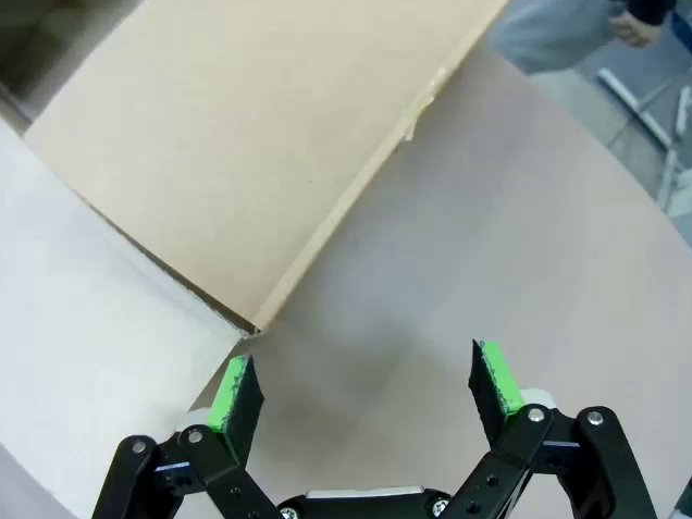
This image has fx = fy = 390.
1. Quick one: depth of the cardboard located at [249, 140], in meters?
That's 0.147m.
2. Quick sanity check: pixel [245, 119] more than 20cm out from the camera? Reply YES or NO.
NO
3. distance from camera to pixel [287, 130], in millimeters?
149mm.
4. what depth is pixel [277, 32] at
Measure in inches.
6.1in from the camera.
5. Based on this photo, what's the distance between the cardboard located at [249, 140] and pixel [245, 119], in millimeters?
Close to 10mm.
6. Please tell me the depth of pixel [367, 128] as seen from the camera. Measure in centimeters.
About 15.6cm from the camera.
